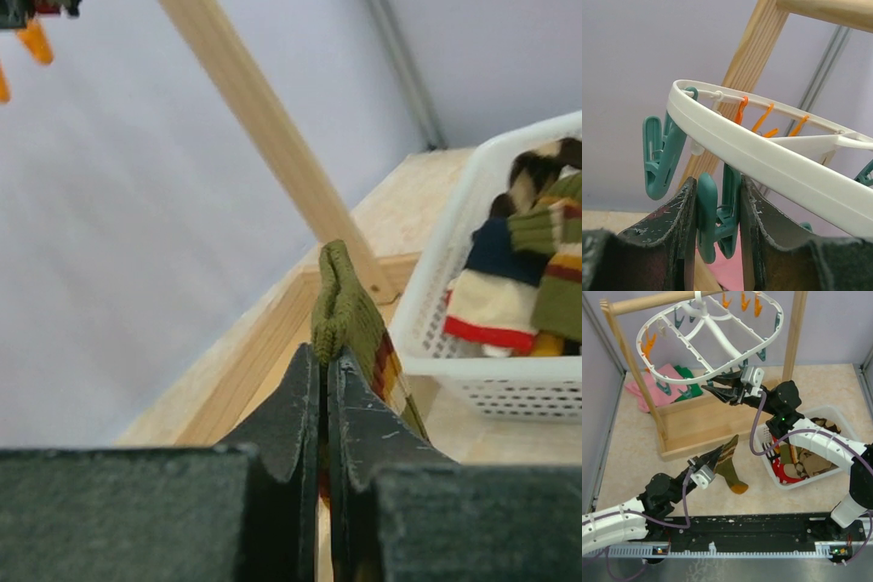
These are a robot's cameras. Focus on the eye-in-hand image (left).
which one closer to camera, the spot at pixel <220, 203> or the olive-brown sock near <343, 310>?
Answer:
the olive-brown sock near <343, 310>
Which has the larger depth value, the spot at pixel <216, 280> or the spot at pixel <455, 257>?
Answer:
the spot at pixel <216, 280>
How far back from the lens is the spot at pixel <256, 242>? A rough figure will do.
Answer:
around 809 mm
What distance separates the spot at pixel <256, 242> from the olive-brown sock near <343, 310>? A rough figure will do.
Answer:
around 675 mm
Tell me the distance from the camera to the spot at pixel <535, 32>. A rough figure will do.
Answer:
around 714 mm
